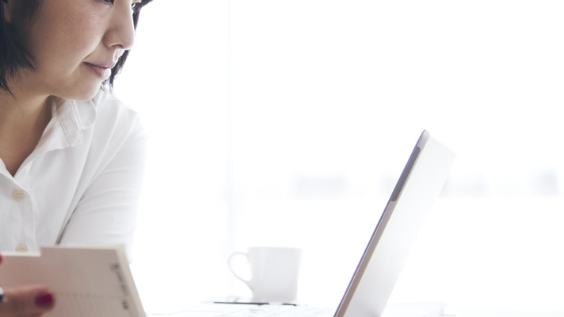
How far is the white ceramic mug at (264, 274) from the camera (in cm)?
124.0
